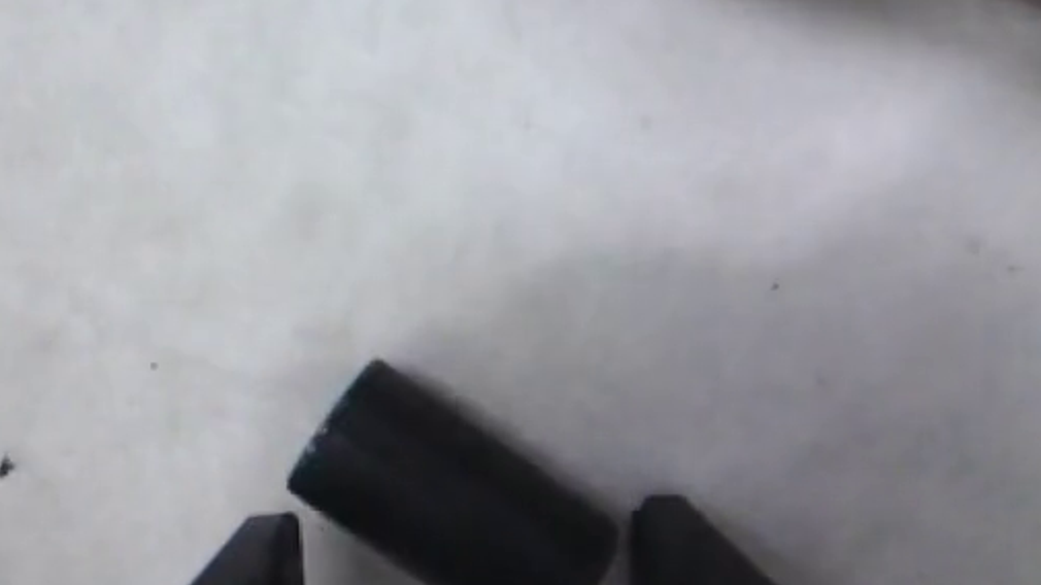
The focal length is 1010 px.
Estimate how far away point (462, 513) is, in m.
0.111
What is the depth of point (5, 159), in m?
0.125
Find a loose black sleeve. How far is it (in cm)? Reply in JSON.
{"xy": [458, 507], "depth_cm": 11.2}
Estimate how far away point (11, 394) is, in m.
0.132
